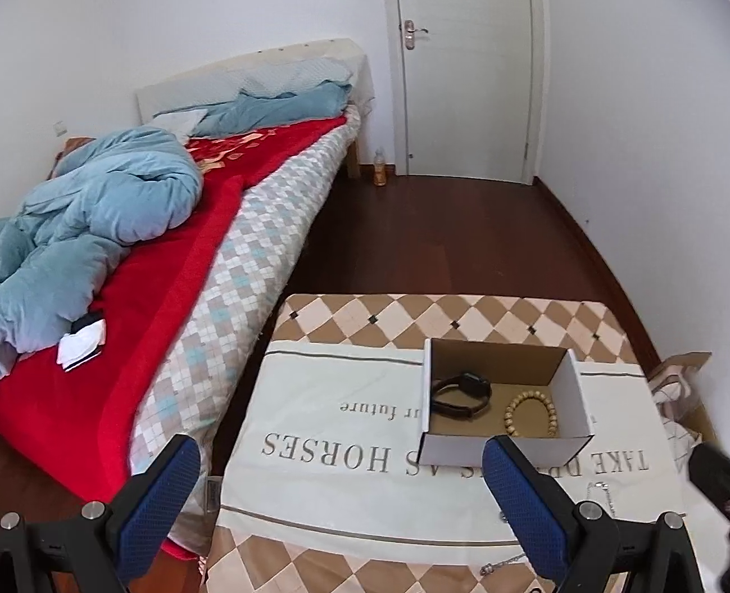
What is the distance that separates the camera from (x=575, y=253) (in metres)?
1.476

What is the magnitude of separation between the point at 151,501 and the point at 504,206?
205.7 cm

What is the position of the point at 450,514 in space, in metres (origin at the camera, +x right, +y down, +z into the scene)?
(0.090, 0.213, 0.286)

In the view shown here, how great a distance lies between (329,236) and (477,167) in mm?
1205

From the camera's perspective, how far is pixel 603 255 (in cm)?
129.9

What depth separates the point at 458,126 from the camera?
6.368 feet

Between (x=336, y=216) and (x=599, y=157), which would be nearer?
(x=599, y=157)

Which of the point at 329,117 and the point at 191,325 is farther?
the point at 329,117

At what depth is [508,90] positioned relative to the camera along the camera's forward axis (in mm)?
1725

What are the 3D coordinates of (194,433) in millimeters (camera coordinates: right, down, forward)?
(-220, 172, 380)

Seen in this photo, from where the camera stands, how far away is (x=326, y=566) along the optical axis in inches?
9.73

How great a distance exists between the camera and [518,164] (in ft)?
6.693

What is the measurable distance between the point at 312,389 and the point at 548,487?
36.8cm

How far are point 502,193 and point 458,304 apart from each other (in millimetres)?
1769

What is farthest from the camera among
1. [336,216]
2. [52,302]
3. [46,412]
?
[336,216]

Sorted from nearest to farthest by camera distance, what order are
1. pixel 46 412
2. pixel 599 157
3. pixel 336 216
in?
1. pixel 46 412
2. pixel 599 157
3. pixel 336 216

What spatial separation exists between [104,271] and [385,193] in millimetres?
1653

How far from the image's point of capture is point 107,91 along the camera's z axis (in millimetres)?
1512

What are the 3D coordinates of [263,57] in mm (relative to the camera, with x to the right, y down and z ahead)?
(-571, -1487, 1673)

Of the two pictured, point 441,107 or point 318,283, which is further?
point 441,107

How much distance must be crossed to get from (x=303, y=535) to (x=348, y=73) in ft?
6.796

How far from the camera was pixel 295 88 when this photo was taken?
1753mm

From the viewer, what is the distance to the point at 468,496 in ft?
0.983
